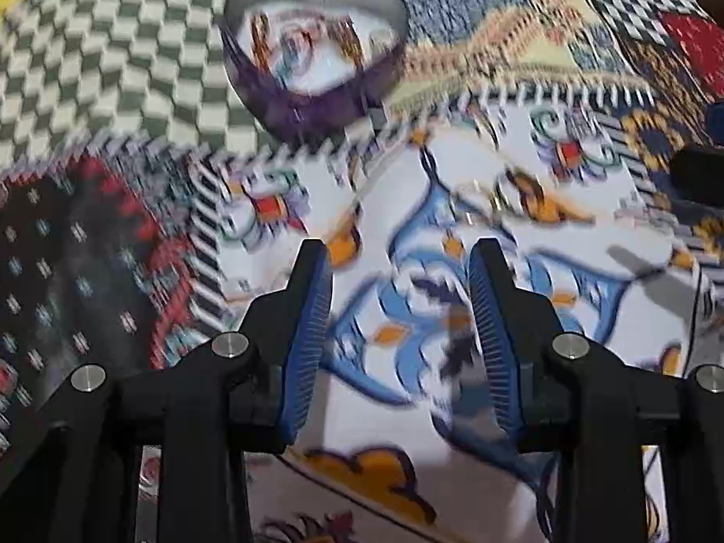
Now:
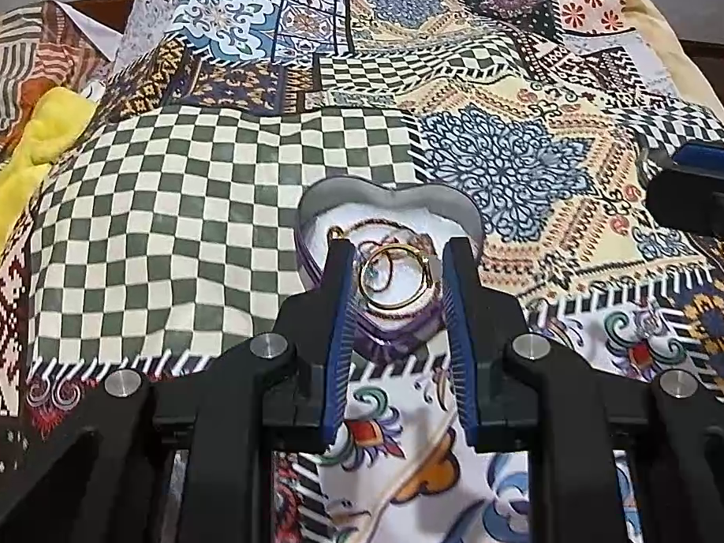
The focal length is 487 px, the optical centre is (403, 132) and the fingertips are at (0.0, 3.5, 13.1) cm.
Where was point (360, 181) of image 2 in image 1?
out of view
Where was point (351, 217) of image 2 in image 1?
[278, 7]
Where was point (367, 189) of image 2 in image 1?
out of view
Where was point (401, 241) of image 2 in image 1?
[325, 27]
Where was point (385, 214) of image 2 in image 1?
[313, 8]
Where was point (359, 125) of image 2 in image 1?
out of view
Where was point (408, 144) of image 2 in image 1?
out of view
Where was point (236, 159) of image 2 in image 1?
out of view
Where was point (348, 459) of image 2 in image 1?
[250, 236]
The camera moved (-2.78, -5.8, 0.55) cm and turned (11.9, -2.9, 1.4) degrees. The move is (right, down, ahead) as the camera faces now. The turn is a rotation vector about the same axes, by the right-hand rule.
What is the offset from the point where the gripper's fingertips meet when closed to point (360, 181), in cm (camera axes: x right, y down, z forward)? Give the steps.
Same point in image 1: out of view, so can't triangulate
Depth by eye ≈ 27.0 cm
Right of the camera = (x - centre x) · depth / focal length = (360 - 403) · 27.0 / 487 = -2.4 cm
Down from the camera = (y - centre y) · depth / focal length = (181 - 132) · 27.0 / 487 = 2.7 cm
Offset = (right, down, depth) - fingertips = (-2.4, 2.7, 27.0) - (0.0, 3.5, 13.1) = (-2.4, -0.8, 13.9) cm
Between the fingers? no
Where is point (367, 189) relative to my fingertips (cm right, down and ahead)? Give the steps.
Same point in image 1: out of view, so can't triangulate
Depth by eye ≈ 27.0 cm
Right of the camera = (x - centre x) · depth / focal length = (367 - 403) · 27.0 / 487 = -2.0 cm
Down from the camera = (y - centre y) · depth / focal length = (189 - 132) · 27.0 / 487 = 3.2 cm
Offset = (right, down, depth) - fingertips = (-2.0, 3.2, 27.0) - (0.0, 3.5, 13.1) = (-2.0, -0.3, 13.9) cm
Between the fingers? no
